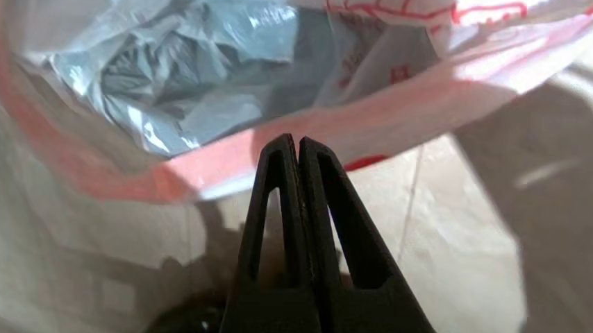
From the lens, point (457, 239) is about 22.3 inches away.
In camera coordinates, point (521, 155) has a depth of 19.8 inches.
Point (109, 301) is at a depth of 29.0 inches.
The z-distance from the camera to point (437, 148) is 20.6 inches.
Looking through the camera, point (569, 223) is about 20.6 inches away.
distance from point (569, 223) to point (575, 112) is roughly 5.2 inches
